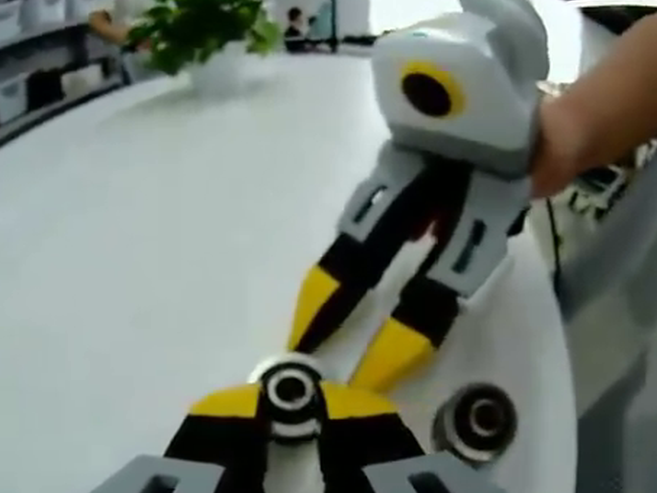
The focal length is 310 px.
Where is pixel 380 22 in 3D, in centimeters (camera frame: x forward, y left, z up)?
(374.3, -92.8, 336.3)

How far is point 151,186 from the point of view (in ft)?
0.930

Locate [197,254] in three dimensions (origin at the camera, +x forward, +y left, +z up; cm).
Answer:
(20.9, 9.4, -0.6)

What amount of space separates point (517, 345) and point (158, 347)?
21.9 cm

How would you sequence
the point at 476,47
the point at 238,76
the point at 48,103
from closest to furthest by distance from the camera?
the point at 476,47
the point at 238,76
the point at 48,103

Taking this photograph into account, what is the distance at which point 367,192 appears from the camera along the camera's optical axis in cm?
16.2

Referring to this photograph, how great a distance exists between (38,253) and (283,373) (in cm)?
25.7

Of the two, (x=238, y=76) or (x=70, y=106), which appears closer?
(x=238, y=76)

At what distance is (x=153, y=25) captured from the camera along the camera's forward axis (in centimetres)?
45.9

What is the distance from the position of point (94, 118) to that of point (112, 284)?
25.57 inches

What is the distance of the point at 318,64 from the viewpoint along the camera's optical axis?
1.096 m

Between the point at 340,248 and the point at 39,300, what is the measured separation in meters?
0.222

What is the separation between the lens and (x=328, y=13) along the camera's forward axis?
60.78 inches

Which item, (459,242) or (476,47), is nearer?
(476,47)

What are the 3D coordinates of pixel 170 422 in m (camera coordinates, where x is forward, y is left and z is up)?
(0.116, 0.073, -0.086)

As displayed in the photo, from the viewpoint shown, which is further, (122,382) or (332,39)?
(332,39)

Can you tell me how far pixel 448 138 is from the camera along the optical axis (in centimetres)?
12.3

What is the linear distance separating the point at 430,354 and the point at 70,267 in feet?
0.843

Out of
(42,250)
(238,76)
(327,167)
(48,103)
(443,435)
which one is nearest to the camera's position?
(443,435)

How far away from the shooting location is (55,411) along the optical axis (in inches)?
3.93

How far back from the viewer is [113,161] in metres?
0.334

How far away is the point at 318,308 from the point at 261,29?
65.7 cm

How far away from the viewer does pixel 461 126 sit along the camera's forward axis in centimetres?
11.2
